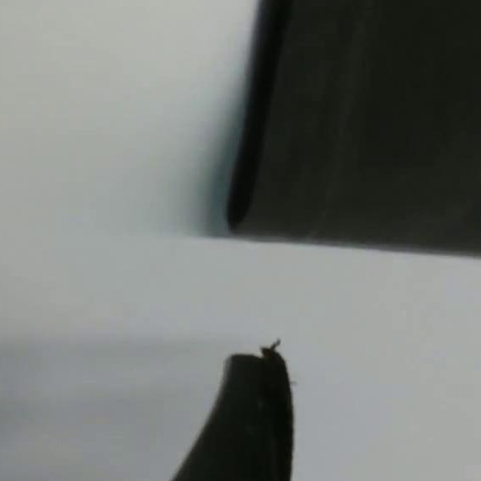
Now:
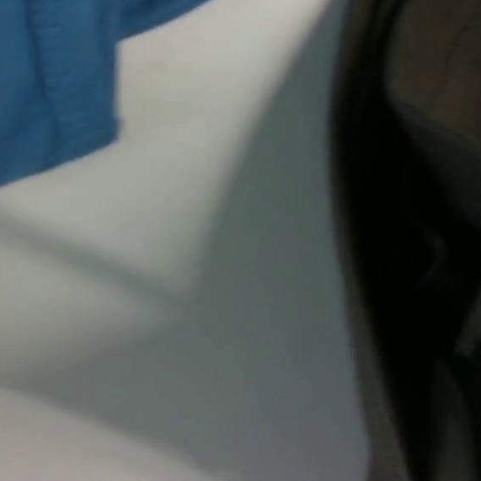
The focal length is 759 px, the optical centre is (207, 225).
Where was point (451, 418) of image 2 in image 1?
on the gripper
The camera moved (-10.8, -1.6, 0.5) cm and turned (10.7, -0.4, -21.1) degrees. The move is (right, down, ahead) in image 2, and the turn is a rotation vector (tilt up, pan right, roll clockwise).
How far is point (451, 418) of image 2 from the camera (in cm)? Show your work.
In image 1: it moves with the camera, so can't triangulate
Depth by eye ≈ 10.4 cm
